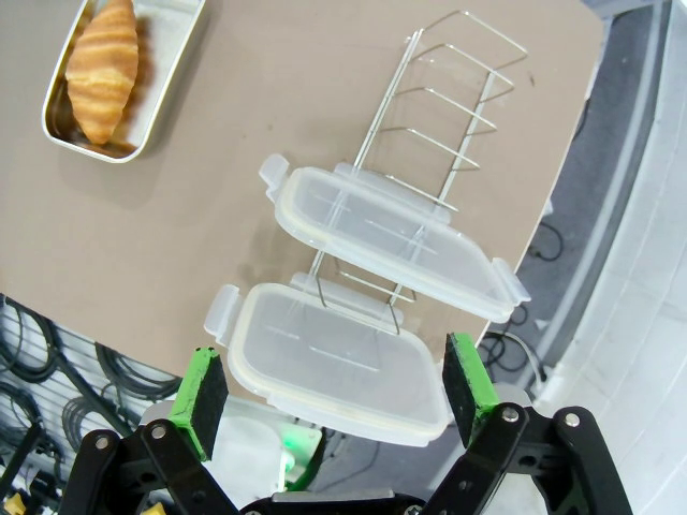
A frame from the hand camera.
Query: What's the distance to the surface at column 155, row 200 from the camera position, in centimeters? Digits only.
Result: 35.9
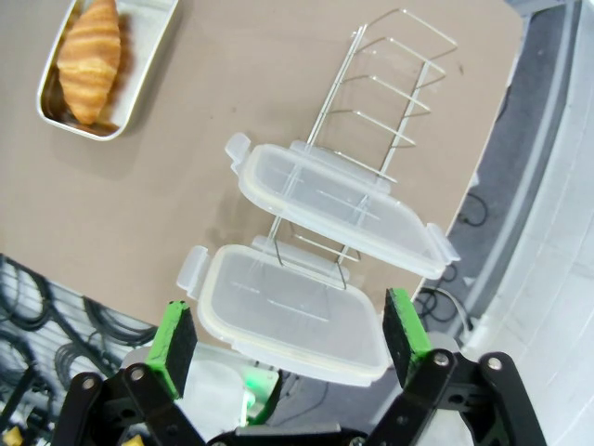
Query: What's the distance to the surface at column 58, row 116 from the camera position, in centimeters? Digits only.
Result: 31.7
